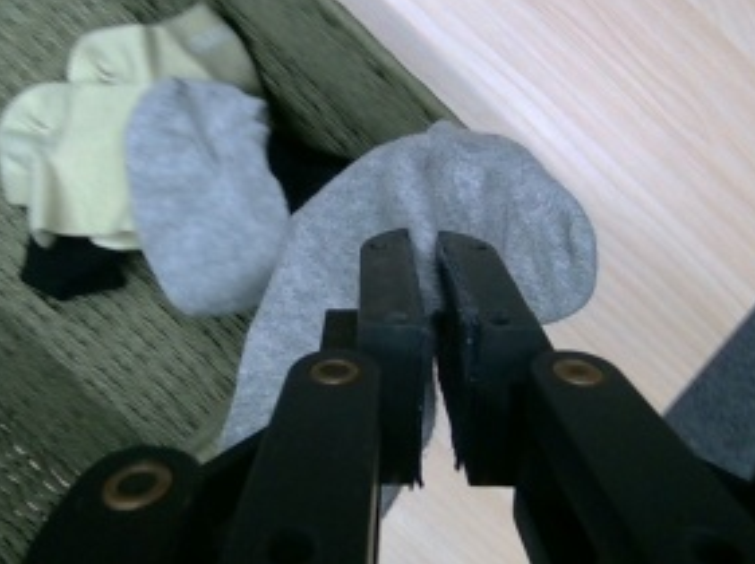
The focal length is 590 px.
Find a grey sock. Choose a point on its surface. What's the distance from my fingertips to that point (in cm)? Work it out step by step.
Where the fingertips would meet: pixel (418, 278), depth ≈ 11.2 cm
Grey sock: pixel (208, 202), depth ≈ 27.1 cm
Ahead = object depth - fingertip depth = 27.1 - 11.2 = 15.9 cm
Right of the fingertips ≈ -8.5 cm
Down from the fingertips ≈ -2.6 cm
Straight-line distance = √(ahead² + right² + down²) = √(15.9² + (-8.5)² + (-2.6)²) = 18.2 cm
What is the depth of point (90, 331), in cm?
32.2
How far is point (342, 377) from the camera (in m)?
0.071
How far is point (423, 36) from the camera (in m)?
0.335
